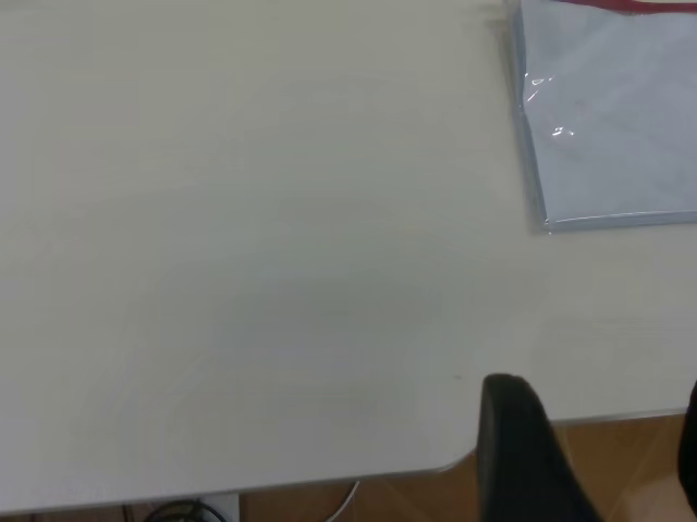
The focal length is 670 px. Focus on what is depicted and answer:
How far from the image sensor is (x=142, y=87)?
58.3 centimetres

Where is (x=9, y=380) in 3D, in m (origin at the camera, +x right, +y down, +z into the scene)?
(-0.244, 0.078, 0.474)

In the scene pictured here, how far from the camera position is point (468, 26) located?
62.3 centimetres

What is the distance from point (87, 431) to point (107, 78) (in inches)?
12.06

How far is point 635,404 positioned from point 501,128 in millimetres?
249

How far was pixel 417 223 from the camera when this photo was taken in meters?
0.54

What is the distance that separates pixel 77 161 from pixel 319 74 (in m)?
0.22

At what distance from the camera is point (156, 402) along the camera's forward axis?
47.0cm

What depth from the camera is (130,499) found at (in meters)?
0.45

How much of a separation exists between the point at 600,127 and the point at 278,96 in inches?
10.94

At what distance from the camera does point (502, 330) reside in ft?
1.64

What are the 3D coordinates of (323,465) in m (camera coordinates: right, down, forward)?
(-0.022, 0.134, 0.455)

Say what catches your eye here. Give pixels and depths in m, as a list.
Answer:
- bag (622,121): 0.574 m

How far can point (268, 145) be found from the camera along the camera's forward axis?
56.2 cm

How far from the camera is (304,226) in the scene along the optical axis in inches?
20.91
